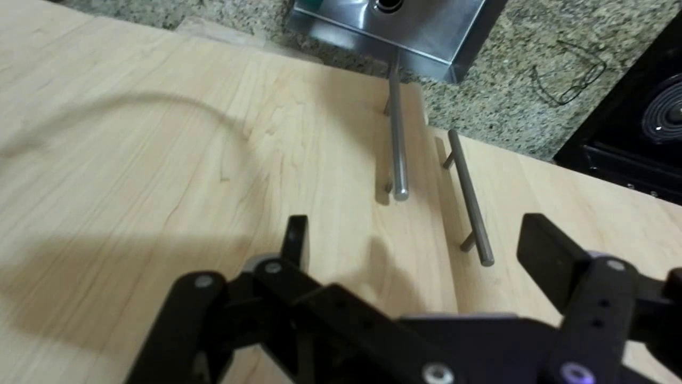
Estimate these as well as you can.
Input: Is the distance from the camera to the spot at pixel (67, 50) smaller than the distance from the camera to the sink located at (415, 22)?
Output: Yes
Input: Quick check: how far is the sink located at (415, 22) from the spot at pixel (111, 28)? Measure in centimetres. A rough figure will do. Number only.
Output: 90
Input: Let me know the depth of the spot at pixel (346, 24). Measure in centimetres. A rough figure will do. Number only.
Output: 116
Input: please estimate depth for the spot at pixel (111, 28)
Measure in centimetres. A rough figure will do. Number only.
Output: 45
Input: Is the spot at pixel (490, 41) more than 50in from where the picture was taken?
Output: No
